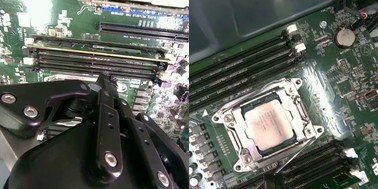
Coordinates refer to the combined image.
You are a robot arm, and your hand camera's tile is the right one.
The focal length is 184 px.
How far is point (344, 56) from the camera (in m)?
0.198
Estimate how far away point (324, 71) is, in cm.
19.7
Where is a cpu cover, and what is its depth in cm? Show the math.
Position in the image: (300, 113)
Edge pixels: (231, 141), (305, 107)
Size in the image = √((305 - 231)² + (141 - 107)²) = 81 px
Actual size ≈ 8.4 cm
Depth = focal length × actual size / size in the image = 184 × 8.4 / 81 = 19.1 cm
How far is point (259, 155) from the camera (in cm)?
18.6
